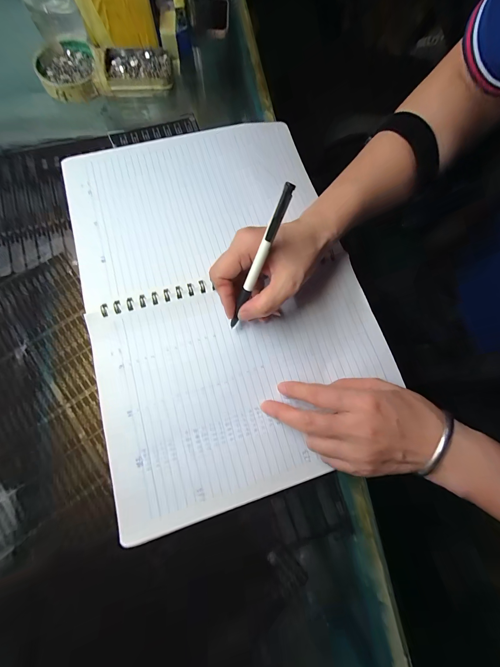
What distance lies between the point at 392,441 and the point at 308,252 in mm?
167

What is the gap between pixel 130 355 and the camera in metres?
0.266

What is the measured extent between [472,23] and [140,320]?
0.368 meters

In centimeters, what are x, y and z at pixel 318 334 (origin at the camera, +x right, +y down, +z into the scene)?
(7.2, 0.1, 28.8)

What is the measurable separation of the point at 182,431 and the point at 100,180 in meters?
0.307

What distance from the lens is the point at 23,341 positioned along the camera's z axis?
0.270m

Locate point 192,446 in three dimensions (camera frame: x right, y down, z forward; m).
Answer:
(-0.052, 0.104, 0.248)

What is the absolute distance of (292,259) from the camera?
231 millimetres

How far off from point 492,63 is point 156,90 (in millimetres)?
375

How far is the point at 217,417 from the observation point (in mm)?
257

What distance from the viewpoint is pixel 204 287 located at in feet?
0.945

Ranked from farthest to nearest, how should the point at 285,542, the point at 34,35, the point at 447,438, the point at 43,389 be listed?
the point at 34,35 > the point at 43,389 > the point at 285,542 > the point at 447,438

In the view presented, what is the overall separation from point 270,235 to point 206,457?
7.88 inches

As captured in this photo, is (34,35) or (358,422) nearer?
(358,422)

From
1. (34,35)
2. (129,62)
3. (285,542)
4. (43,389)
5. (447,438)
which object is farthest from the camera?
(34,35)

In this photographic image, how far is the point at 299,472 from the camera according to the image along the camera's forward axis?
9.80 inches

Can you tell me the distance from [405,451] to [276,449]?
4.18 inches

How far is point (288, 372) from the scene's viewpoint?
27.5 centimetres

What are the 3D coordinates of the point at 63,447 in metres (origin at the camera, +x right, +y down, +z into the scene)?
(-0.171, 0.104, 0.249)

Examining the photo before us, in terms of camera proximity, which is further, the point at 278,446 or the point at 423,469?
the point at 278,446

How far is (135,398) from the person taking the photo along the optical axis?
25.4 cm

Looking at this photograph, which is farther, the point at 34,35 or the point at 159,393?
the point at 34,35

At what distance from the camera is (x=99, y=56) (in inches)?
14.46
